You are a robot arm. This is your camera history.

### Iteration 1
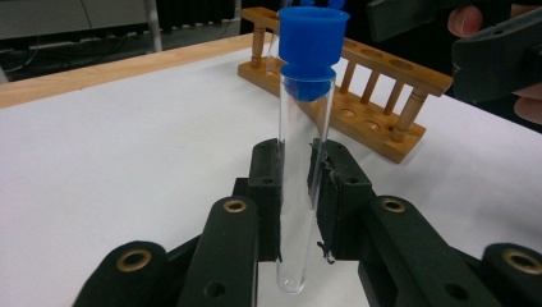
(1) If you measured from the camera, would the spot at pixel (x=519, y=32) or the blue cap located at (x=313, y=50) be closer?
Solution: the blue cap located at (x=313, y=50)
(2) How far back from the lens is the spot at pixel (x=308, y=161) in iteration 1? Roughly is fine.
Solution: about 74 millimeters
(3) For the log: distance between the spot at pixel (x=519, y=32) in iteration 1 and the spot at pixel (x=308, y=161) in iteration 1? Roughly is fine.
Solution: about 81 millimeters

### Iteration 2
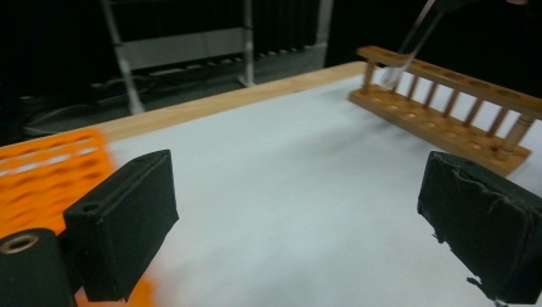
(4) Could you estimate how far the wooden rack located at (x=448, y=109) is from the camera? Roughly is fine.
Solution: about 392 millimeters
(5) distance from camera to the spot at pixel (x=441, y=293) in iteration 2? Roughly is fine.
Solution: about 212 millimeters
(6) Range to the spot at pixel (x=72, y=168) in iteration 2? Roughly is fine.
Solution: about 246 millimeters
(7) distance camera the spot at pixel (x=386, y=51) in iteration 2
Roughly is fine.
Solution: about 407 millimeters
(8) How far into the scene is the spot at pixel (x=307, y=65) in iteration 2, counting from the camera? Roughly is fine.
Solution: about 2332 millimeters
